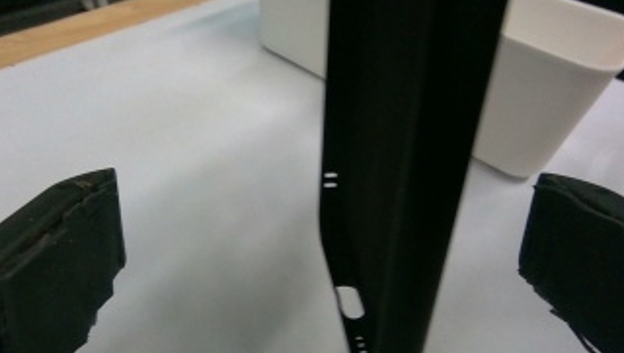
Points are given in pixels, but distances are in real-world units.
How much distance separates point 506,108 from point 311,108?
0.464ft

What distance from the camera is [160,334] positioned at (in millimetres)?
199

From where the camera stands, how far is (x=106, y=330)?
0.196 meters

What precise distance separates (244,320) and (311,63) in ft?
0.780

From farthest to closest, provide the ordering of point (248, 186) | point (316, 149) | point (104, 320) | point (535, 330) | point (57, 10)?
point (57, 10) > point (316, 149) > point (248, 186) > point (535, 330) > point (104, 320)

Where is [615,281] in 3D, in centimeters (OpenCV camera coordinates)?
(5.2, 1.8, 7.6)

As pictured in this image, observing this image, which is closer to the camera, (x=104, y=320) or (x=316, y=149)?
(x=104, y=320)

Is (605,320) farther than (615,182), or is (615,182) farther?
(615,182)

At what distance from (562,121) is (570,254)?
8.79 inches

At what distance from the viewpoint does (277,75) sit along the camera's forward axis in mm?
375

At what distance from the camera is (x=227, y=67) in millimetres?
376

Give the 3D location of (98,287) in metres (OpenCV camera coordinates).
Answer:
(-0.040, 0.021, 0.077)

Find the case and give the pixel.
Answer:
[396, 184]

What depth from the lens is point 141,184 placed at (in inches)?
10.39

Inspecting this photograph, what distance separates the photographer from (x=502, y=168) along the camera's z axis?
0.312 m

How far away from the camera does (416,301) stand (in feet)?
0.257

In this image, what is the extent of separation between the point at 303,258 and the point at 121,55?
0.857ft

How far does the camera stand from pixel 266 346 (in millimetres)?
202
